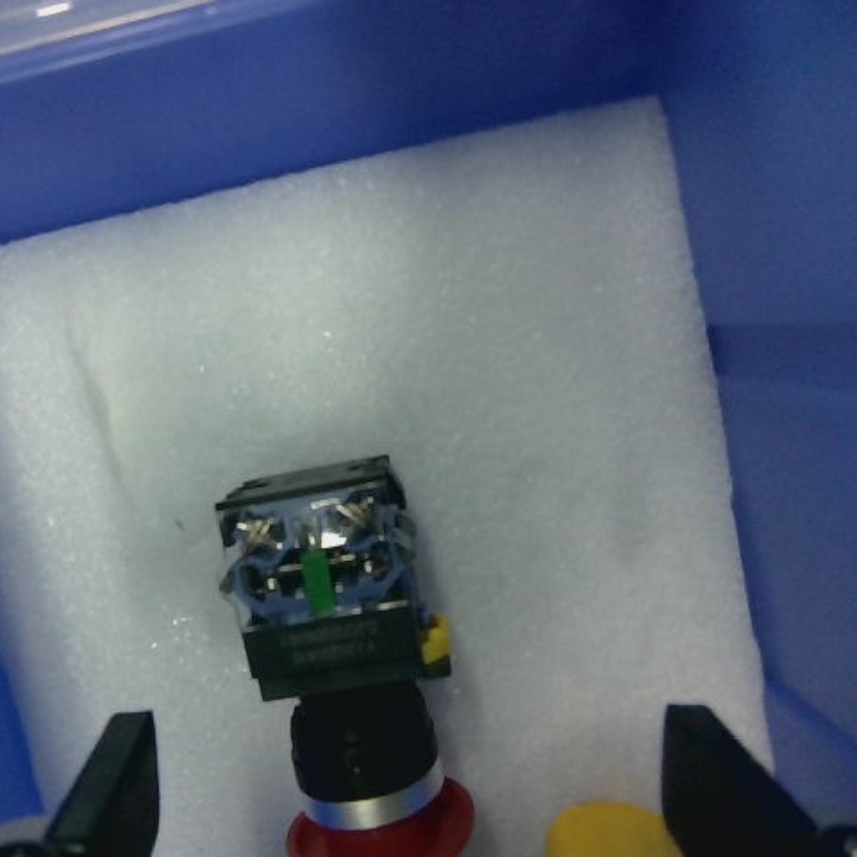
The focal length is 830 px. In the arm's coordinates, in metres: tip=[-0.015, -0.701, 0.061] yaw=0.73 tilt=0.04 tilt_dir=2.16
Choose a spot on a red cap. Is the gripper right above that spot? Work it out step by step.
Red cap: at (438, 831)
Going straight down, the gripper lands at: (402, 728)
Error right in the image: about 0.006 m
Error up in the image: about -0.022 m
Image right, in the arm's axes = (cos(yaw), sin(yaw)) = (cos(0.73), sin(0.73)) = (0.745, 0.667)
Image up, in the arm's axes = (-sin(yaw), cos(yaw)) = (-0.667, 0.745)
Move = error right * image right + error up * image up = 0.006 * (0.745, 0.667) + (-0.022) * (-0.667, 0.745) = (0.019, -0.012) m
New position = tip + move = (-0.015, -0.701) + (0.019, -0.012) = (0.004, -0.713) m
Distance to move = sqrt(0.019^2 + (-0.012)^2) = 0.022 m
Lined up (within 0.02 m)? 0.022 >= 0.02, so no
